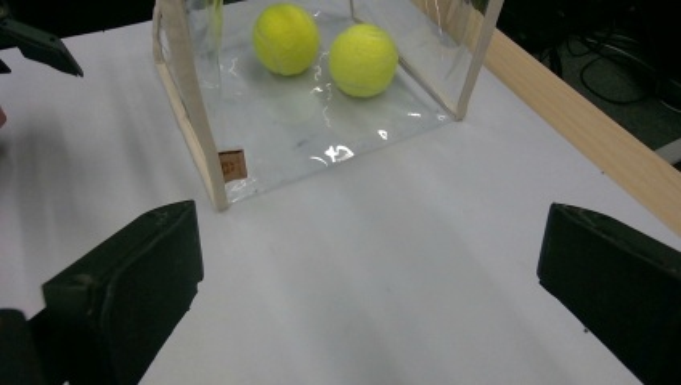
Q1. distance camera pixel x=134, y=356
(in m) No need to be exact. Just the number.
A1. 0.06

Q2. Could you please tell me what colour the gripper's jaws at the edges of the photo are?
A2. The gripper's jaws are black.

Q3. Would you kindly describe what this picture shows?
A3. Two yellow tennis balls sit in a clear plastic bag or case with pale edging on a white table, with dark gripper jaws on either side in the foreground.

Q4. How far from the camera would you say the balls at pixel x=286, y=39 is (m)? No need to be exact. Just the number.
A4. 0.33

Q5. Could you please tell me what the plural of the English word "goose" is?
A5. The plural of "goose" is "geese".

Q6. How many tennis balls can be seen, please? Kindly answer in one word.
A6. Two

